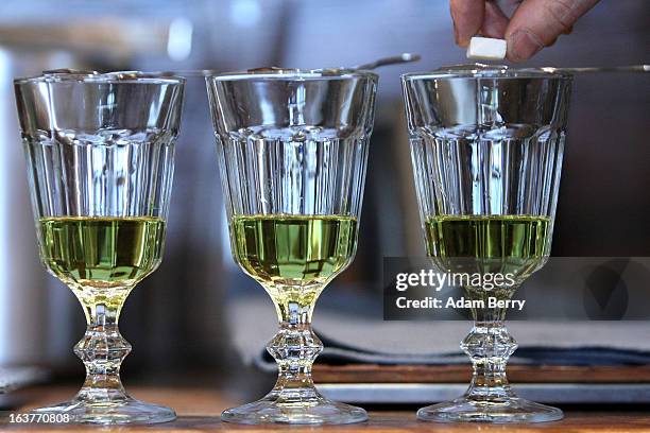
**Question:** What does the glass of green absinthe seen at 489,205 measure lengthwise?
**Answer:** It comes to about 6.3 in.

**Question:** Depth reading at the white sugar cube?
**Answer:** I'd estimate 40.7 in.

